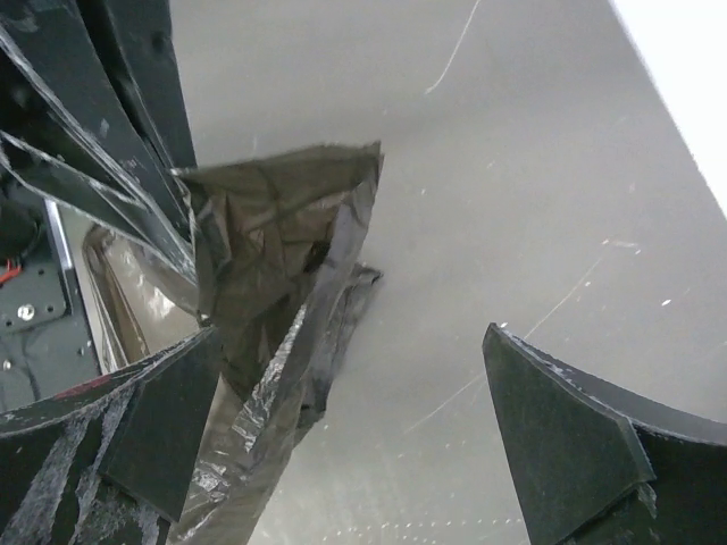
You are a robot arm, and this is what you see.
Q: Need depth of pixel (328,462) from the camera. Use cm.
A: 43.4
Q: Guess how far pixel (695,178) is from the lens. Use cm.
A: 51.9
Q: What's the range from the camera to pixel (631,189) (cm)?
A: 51.2
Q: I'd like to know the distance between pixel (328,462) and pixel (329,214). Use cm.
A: 33.9
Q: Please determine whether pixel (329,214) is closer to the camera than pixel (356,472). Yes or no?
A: Yes
